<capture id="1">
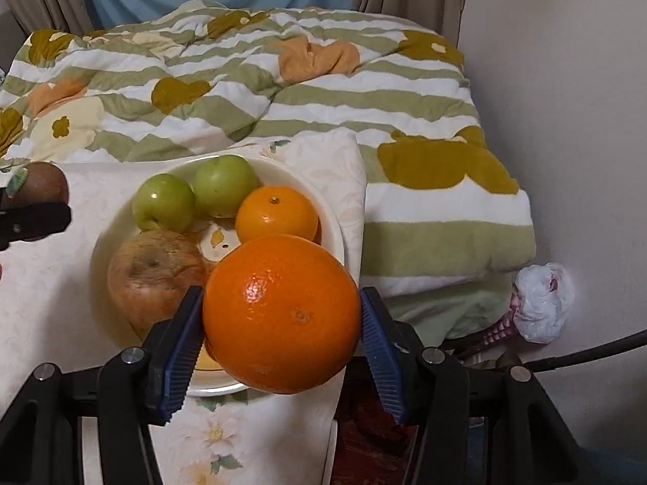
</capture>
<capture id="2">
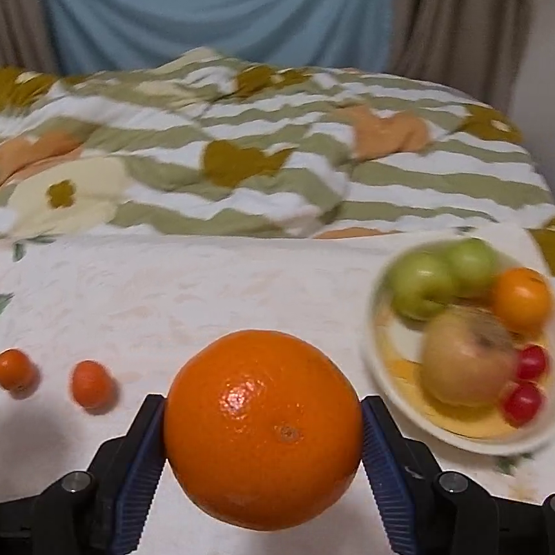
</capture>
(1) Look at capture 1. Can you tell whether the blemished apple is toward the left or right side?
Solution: left
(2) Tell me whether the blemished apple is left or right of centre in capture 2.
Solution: right
